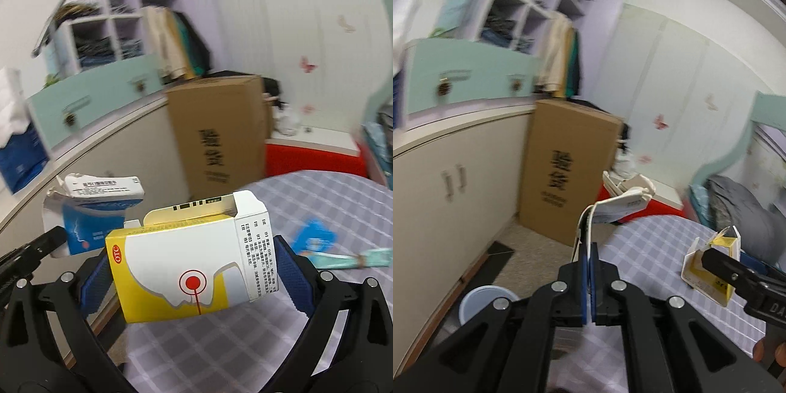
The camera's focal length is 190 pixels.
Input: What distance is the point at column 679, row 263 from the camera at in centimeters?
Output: Maybe 32.8 cm.
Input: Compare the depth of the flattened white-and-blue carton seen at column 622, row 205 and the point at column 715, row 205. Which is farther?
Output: The point at column 715, row 205 is farther.
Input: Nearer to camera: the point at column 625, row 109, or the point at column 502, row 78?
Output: The point at column 502, row 78 is the nearer one.
